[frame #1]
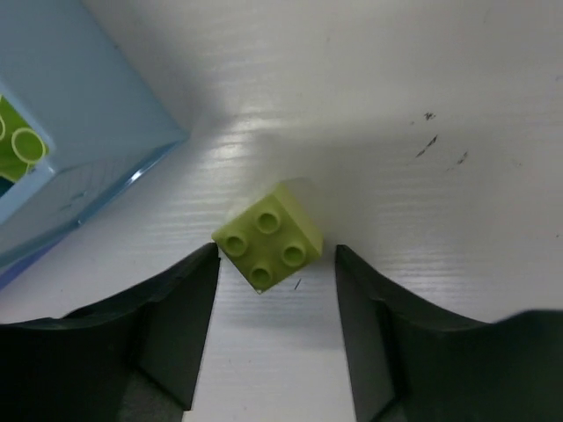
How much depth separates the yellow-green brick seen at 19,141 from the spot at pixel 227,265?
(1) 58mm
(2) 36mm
(2) 36mm
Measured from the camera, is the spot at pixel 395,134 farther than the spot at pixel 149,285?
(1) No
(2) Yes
(2) Yes
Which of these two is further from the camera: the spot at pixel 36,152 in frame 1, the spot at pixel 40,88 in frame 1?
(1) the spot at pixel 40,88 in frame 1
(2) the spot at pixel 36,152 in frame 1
(2) the spot at pixel 36,152 in frame 1
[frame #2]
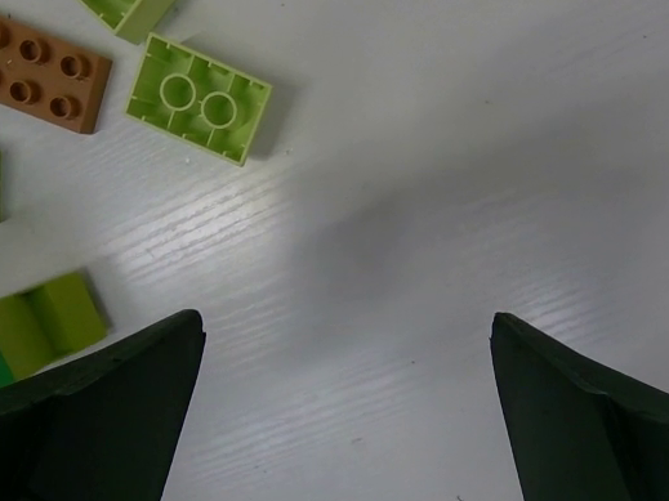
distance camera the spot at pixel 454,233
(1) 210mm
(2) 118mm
(1) 210mm
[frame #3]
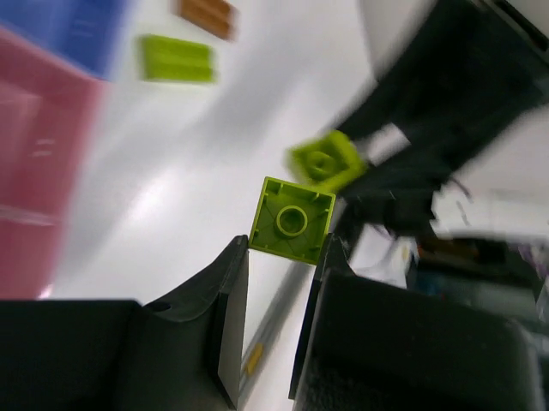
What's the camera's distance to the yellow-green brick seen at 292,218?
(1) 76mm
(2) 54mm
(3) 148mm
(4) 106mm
(3) 148mm
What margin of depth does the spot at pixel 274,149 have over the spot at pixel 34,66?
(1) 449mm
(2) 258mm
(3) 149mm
(2) 258mm
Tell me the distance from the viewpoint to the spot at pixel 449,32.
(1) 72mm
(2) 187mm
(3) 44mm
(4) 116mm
(2) 187mm
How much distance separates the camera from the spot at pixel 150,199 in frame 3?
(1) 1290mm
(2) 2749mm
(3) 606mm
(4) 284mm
(4) 284mm
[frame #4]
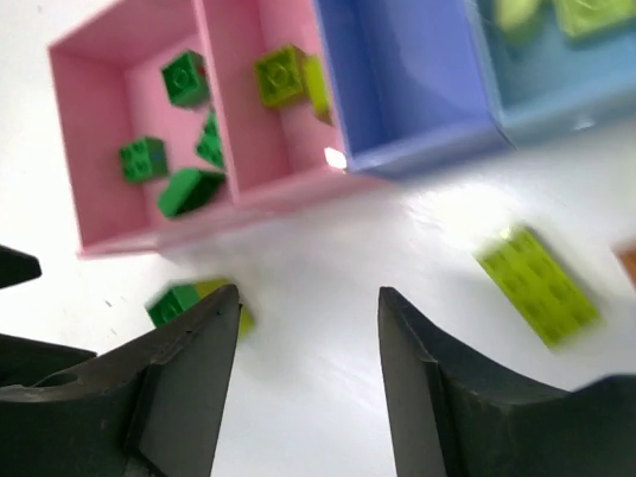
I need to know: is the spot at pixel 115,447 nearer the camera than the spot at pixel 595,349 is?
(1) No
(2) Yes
(2) Yes
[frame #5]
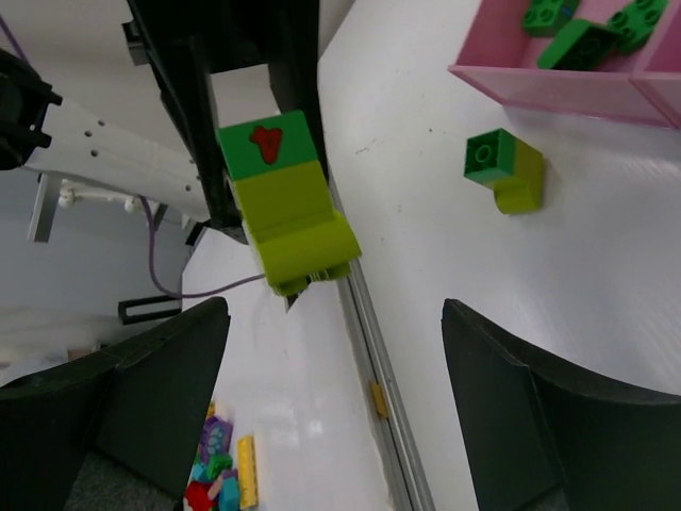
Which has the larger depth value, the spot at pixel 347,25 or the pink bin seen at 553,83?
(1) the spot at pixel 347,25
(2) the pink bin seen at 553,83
(1) the spot at pixel 347,25
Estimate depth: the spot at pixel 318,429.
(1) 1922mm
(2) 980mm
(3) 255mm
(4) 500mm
(4) 500mm
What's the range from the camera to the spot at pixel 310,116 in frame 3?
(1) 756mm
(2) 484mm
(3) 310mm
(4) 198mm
(2) 484mm
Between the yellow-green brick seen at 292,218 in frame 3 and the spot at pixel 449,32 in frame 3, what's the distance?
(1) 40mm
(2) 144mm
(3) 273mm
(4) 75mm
(2) 144mm
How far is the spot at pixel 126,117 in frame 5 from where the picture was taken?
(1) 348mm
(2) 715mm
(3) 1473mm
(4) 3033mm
(2) 715mm
